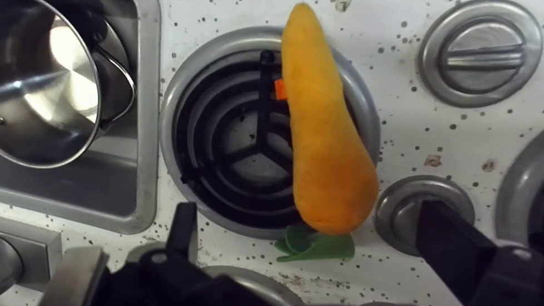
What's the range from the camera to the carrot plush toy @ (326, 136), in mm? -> 186 mm
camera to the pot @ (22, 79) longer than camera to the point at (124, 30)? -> yes
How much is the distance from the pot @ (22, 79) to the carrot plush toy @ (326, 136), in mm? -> 257 mm
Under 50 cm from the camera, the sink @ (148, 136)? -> yes
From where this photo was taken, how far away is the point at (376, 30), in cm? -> 21.8 cm
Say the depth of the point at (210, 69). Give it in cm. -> 23.8 cm
